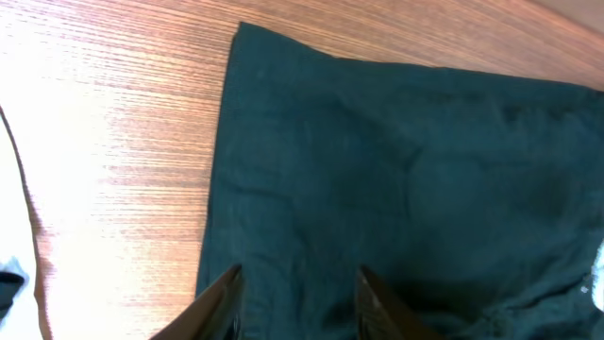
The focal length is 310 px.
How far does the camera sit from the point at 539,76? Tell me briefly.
It's roughly 34.6 centimeters from the lens.
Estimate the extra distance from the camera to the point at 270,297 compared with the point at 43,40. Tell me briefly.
I'd say 6.3 centimeters.
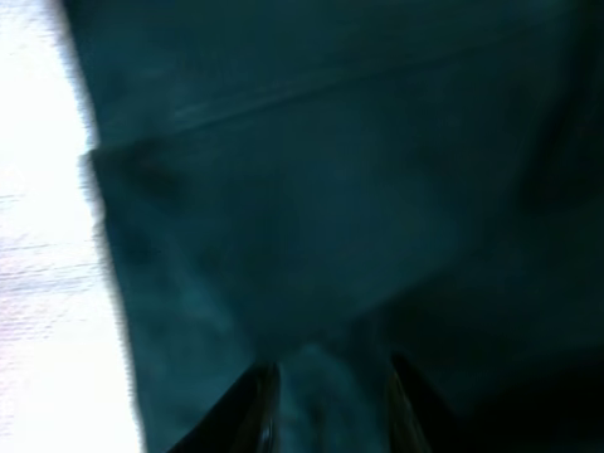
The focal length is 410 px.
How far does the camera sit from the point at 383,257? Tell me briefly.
It's roughly 13.8 centimeters from the lens.
